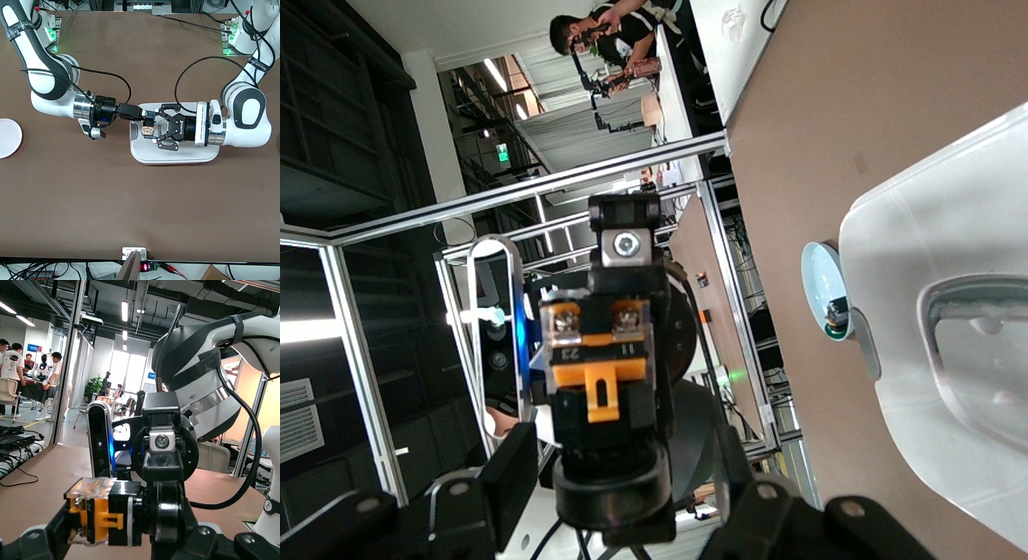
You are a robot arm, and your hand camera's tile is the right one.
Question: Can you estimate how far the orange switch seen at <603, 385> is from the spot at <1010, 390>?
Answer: 22.5 centimetres

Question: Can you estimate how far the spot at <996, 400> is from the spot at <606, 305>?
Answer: 23.5 centimetres

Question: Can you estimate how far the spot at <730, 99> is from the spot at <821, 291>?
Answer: 59.2 centimetres

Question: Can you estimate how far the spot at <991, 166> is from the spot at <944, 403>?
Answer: 15.8 centimetres

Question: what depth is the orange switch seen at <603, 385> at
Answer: 13.0 centimetres

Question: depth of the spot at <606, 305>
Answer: 13.1 centimetres

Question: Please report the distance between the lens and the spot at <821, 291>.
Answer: 82.9 centimetres

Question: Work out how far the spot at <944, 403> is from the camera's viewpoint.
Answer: 29.1 centimetres

